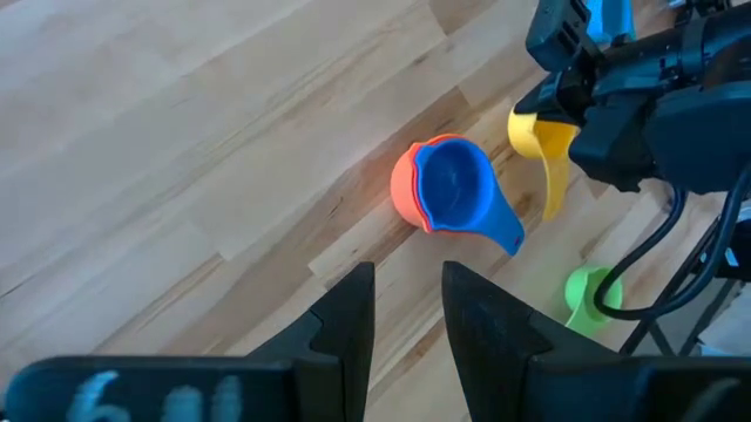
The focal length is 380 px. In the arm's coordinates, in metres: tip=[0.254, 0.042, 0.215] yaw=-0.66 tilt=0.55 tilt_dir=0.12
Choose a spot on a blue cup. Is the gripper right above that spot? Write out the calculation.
Blue cup: at (462, 199)
Going straight down, the gripper lands at: (283, 244)
Gap right in the picture ≈ 0.160 m
Gap up in the picture ≈ 0.039 m
Picture right, in the arm's axes = (cos(yaw), sin(yaw)) = (cos(-0.66), sin(-0.66)) = (0.790, -0.613)
Picture up, in the arm's axes = (-sin(yaw), cos(yaw)) = (0.613, 0.790)
Move = gap right · picture right + gap up · picture up = 0.160 · (0.790, -0.613) + 0.039 · (0.613, 0.790) = (0.150, -0.067) m
New position = tip + move = (0.254, 0.042) + (0.150, -0.067) = (0.404, -0.025) m
Length of the move = √(0.150² + (-0.067)²) = 0.164 m
Lined up (within 0.02 m)? 0.164 ≥ 0.02, so no
